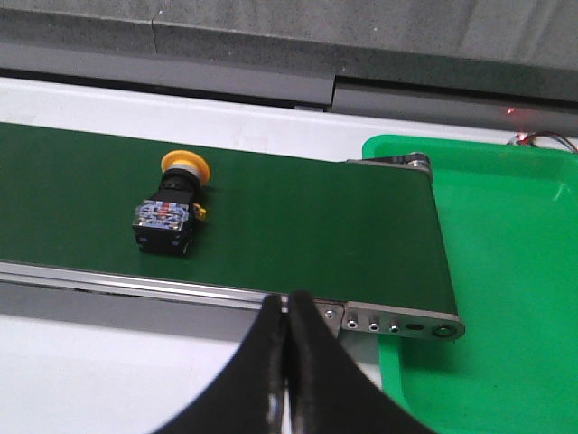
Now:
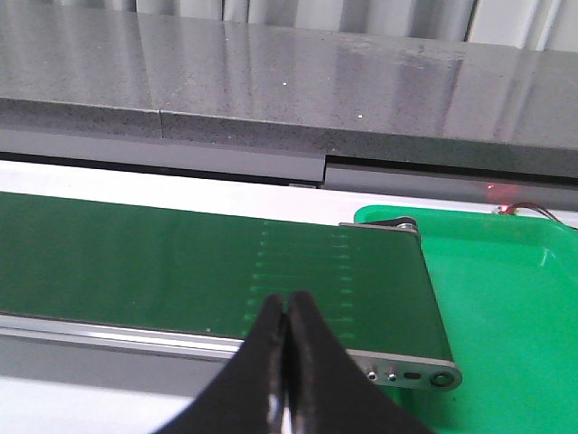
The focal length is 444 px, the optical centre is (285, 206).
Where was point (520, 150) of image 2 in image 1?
[549, 73]
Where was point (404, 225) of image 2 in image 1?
[415, 162]
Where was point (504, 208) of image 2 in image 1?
[522, 136]
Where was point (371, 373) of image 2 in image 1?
[373, 325]
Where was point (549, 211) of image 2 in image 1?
[571, 140]
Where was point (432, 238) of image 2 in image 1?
[444, 171]
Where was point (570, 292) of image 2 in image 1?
out of view
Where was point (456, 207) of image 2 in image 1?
[472, 134]
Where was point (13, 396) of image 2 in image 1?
[18, 334]
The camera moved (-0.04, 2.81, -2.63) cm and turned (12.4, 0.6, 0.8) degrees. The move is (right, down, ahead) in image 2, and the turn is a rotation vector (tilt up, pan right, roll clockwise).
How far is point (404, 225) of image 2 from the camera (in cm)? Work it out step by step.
In image 1: (415, 162)
Lens distortion: small
Without the rotation = (415, 162) rotated by (-12.4, -0.6, -0.8) degrees = (410, 257)
Disparity in y = 257 - 225 = 32 px
Pixels from centre = 257 - 206 = 51 px
Depth = (focal length * move down - pixels from centre * move ahead) / disparity = (444 * 2.81 - 51 * (-2.63)) / 32 = (1247.64 - (-134.13)) / 32 = 1381.77 / 32 = 43.2 cm
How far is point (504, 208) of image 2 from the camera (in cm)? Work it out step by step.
In image 1: (522, 136)
Lens distortion: small
Without the rotation = (522, 136) rotated by (-12.4, -0.6, -0.8) degrees = (513, 230)
Disparity in y = 230 - 208 = 22 px
Pixels from centre = 230 - 206 = 24 px
Depth = (focal length * move down - pixels from centre * move ahead) / disparity = (444 * 2.81 - 24 * (-2.63)) / 22 = (1247.64 - (-63.12)) / 22 = 1310.76 / 22 = 59.6 cm
